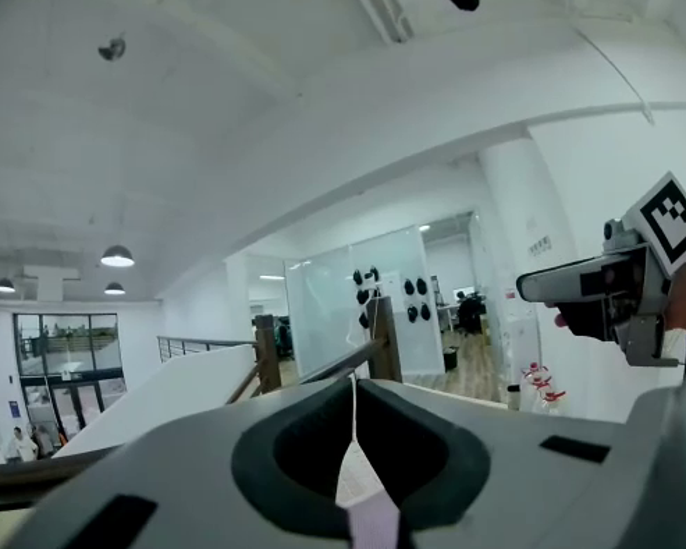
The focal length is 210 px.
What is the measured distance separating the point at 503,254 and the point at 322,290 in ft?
10.425

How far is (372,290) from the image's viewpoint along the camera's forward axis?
355.5 cm

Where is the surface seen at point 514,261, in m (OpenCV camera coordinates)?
(2.126, -0.170, 2.164)

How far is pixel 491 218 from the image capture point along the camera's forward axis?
254.8cm

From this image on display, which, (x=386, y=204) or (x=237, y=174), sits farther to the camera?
(x=386, y=204)

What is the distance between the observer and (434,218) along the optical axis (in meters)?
3.027

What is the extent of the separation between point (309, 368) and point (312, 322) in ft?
3.137

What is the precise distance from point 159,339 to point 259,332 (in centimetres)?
549.0

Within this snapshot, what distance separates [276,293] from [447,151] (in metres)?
4.369

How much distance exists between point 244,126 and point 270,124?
1.652 ft

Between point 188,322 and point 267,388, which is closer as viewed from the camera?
point 267,388

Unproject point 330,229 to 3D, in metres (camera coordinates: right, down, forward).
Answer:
(-0.247, -0.889, 4.057)

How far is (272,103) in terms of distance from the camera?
2.073 metres

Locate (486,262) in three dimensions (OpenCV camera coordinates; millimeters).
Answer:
(2160, -183, 2785)

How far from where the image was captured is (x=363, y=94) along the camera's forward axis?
1.476 metres

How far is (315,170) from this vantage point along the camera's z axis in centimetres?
170.4

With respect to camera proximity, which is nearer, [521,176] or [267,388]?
[521,176]

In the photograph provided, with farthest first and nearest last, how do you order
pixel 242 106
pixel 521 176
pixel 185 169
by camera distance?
pixel 185 169 → pixel 242 106 → pixel 521 176

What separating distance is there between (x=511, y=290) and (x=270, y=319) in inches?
101.48

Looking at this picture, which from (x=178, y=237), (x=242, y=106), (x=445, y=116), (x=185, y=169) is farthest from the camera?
(x=178, y=237)

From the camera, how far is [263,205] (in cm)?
206.6

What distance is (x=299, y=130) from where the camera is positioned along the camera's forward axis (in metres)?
1.846

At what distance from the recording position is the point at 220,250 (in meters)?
2.575
